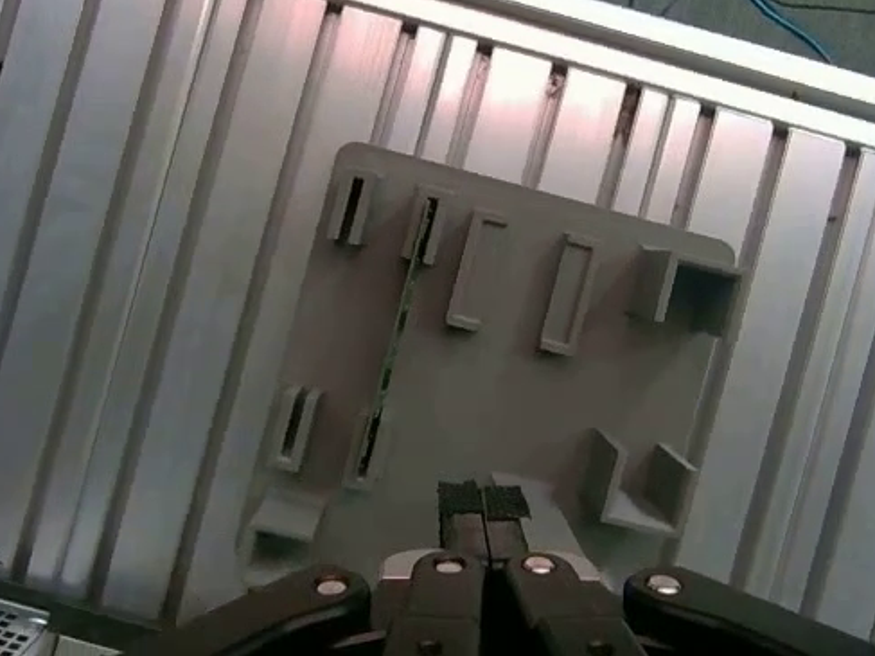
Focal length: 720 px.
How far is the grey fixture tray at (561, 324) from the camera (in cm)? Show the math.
Physical span ≈ 19.8 cm
Edges: (285, 359), (680, 454)
Span in the image = √((680 - 285)² + (454 - 359)²) = 406 px
Depth = focal length · physical span / span in the image = 720 · 19.8 / 406 = 35.1 cm
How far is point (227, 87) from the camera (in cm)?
36.4
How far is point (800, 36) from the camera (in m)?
1.189
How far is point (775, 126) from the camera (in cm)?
36.9
